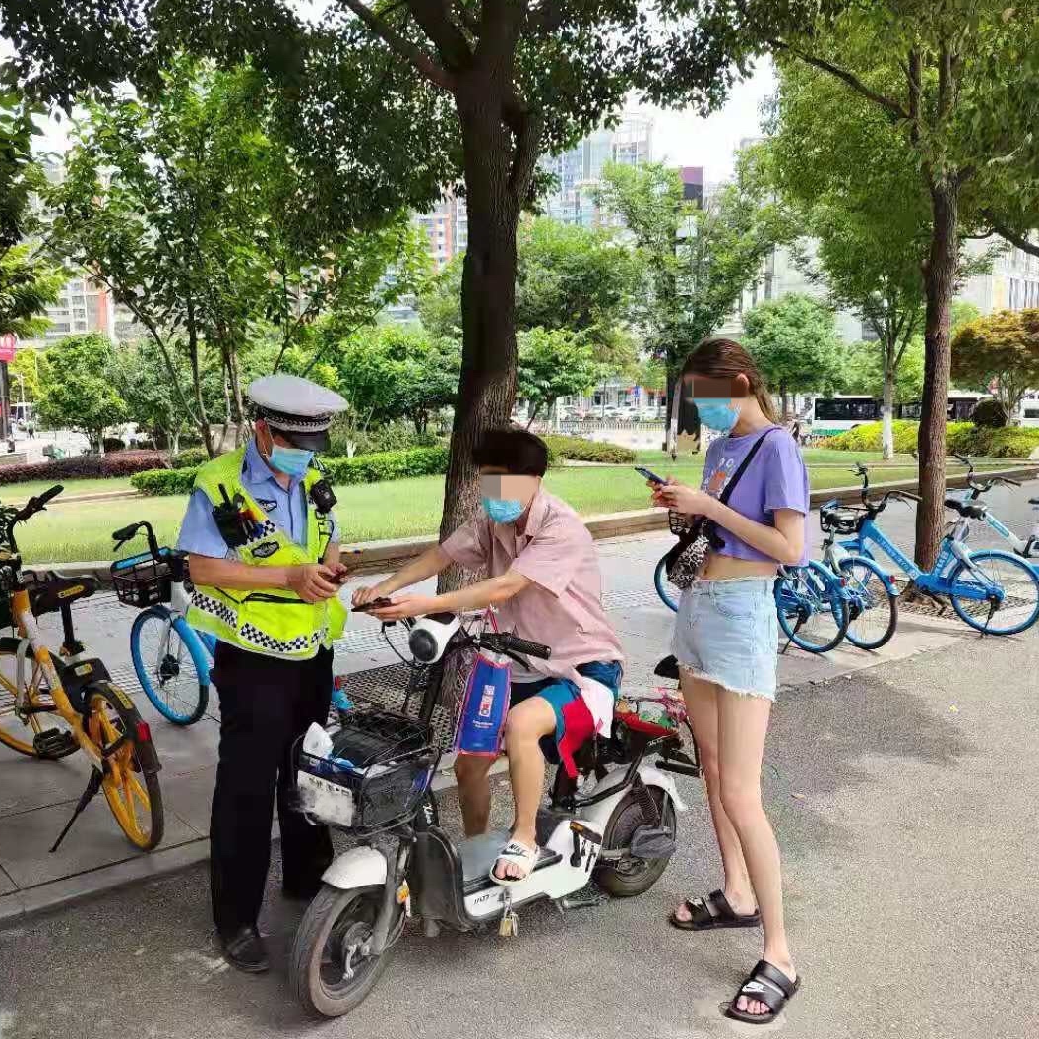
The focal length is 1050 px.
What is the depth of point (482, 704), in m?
3.170
